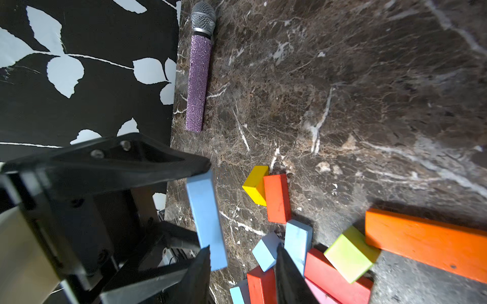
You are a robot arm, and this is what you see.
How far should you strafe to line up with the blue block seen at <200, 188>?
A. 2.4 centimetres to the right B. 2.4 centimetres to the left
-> B.
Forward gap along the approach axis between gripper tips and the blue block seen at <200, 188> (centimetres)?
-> 1.6 centimetres.
